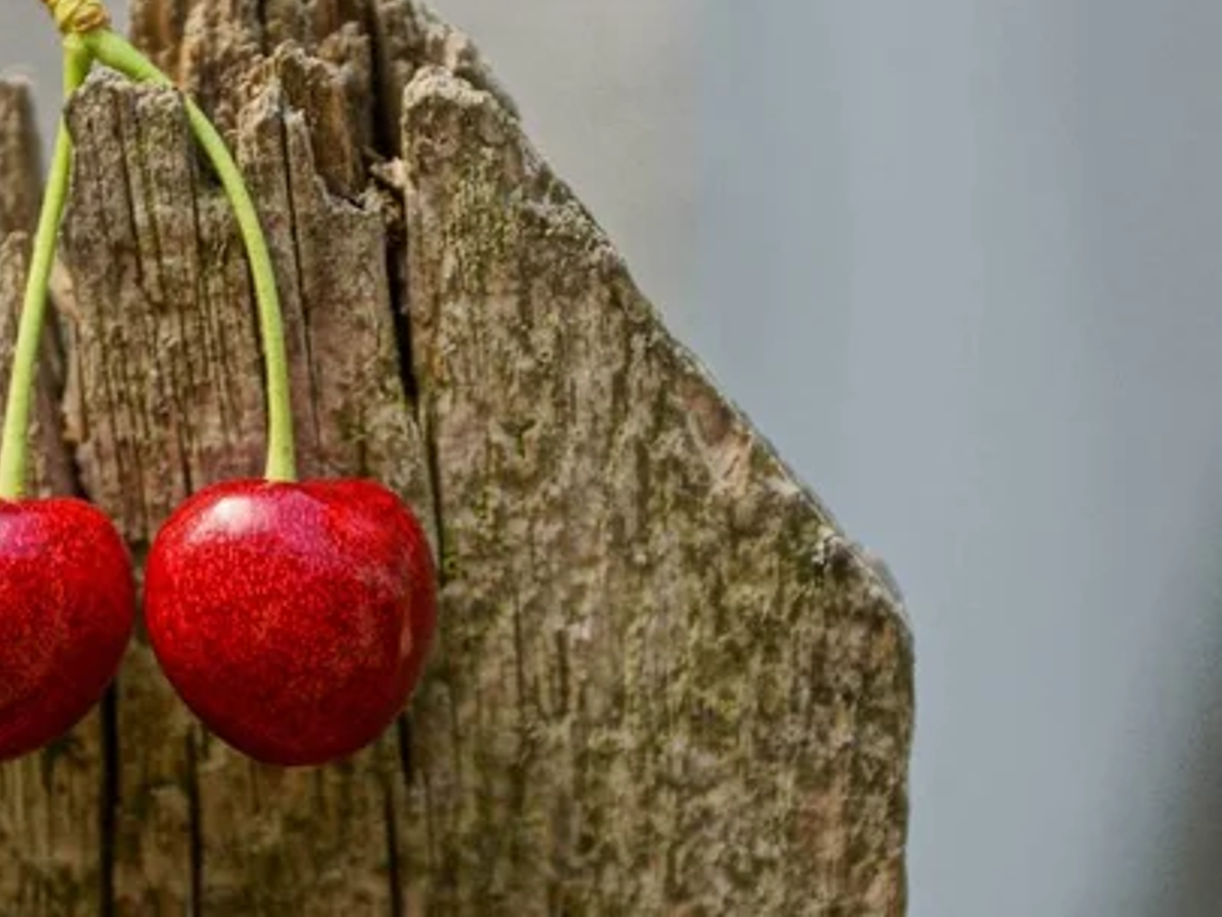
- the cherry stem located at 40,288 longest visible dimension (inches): 1.5
